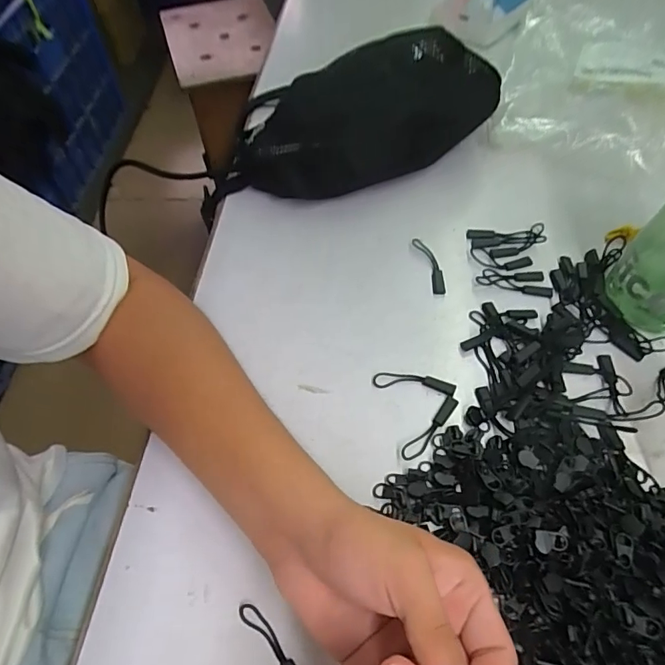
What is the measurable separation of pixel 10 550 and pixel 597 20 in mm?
778

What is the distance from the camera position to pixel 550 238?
0.425m

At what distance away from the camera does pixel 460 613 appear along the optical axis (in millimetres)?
201

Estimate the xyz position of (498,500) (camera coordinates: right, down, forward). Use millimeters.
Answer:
(104, 105, 287)

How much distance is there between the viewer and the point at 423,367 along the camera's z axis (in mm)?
359

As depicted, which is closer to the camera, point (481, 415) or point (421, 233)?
point (481, 415)

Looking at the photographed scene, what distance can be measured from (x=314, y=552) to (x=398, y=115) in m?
0.349

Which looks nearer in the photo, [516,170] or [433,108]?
[433,108]

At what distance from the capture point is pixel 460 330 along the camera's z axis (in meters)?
0.383

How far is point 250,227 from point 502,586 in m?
0.355

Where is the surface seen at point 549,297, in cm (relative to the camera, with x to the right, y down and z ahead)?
(17.9, -2.7, 39.6)

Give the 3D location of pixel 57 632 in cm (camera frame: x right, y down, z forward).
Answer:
(-19.2, 21.1, 31.8)

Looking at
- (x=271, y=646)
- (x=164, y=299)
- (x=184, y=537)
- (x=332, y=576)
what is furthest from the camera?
(x=164, y=299)

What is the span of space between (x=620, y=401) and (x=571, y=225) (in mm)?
177

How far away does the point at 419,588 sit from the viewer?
0.188m

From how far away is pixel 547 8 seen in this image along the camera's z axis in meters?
0.629

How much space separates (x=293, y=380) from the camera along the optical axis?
0.359 meters

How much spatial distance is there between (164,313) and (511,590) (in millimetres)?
272

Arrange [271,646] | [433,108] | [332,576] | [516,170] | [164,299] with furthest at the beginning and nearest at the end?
[516,170] > [433,108] > [164,299] > [271,646] > [332,576]

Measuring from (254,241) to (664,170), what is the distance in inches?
15.19

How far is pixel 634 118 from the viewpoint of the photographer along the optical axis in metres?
0.482

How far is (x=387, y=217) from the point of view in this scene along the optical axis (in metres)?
0.449

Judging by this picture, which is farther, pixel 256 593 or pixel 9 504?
pixel 9 504
